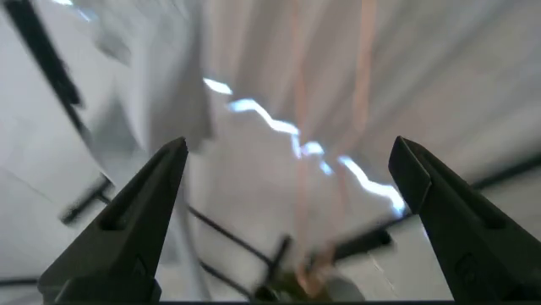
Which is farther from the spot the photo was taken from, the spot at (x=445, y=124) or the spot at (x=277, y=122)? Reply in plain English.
The spot at (x=277, y=122) is further.
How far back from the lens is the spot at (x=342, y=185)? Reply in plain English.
52.1 in from the camera.
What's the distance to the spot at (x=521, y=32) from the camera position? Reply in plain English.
The depth is 25.6 in.
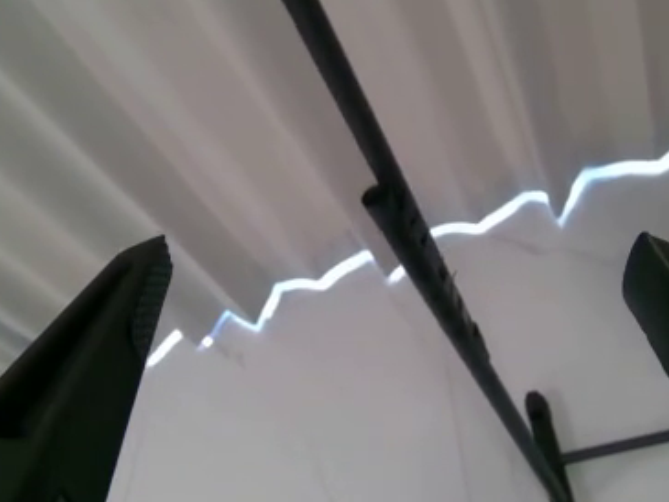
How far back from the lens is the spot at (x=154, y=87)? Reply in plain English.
43.3 in from the camera.
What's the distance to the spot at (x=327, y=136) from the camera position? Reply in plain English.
The depth is 45.9 in.
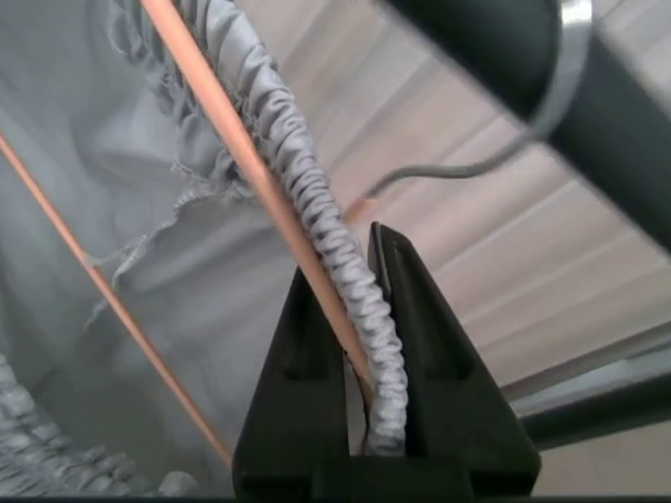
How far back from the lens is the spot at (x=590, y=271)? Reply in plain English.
43.2 in from the camera.
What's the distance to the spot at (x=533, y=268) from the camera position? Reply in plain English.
The depth is 43.4 in.
